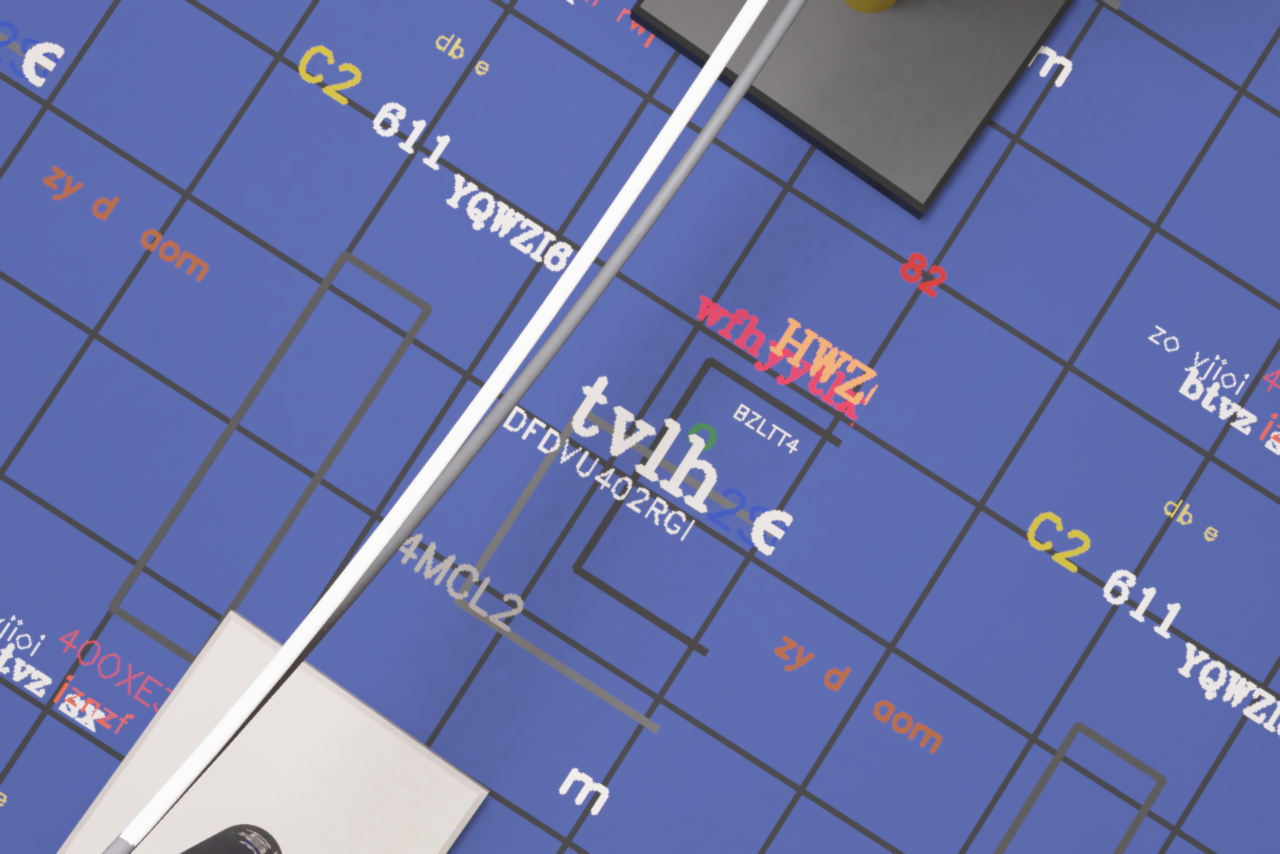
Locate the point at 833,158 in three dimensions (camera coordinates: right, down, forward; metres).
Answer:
(0.058, -0.081, 0.802)

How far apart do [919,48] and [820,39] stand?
3.0 centimetres

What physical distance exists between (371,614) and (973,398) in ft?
0.629

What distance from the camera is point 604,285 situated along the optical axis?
592mm

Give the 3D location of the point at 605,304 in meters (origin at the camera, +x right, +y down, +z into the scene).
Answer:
(-0.010, -0.037, 0.801)

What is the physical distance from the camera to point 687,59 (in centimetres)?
80.8

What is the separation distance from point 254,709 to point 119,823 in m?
0.317

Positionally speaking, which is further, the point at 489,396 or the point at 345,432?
the point at 345,432

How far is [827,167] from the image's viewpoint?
806 mm

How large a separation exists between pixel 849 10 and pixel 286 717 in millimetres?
267

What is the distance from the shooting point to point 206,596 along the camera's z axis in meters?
0.791

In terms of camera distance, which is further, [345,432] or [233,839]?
[345,432]

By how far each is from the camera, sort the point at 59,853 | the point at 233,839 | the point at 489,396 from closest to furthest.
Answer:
the point at 489,396 → the point at 233,839 → the point at 59,853

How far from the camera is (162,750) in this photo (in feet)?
2.533

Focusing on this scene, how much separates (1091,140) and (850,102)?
7.7cm

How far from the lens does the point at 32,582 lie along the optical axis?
79.0 cm

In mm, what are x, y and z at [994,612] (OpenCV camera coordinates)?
(106, 56, 796)

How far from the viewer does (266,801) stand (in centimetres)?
77.2

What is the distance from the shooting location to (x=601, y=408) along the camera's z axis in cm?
79.8

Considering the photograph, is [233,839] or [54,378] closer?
[233,839]

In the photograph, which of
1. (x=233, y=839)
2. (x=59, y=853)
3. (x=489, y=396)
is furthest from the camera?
(x=59, y=853)

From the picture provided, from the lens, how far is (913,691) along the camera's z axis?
0.794m

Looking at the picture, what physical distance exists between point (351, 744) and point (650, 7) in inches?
9.26
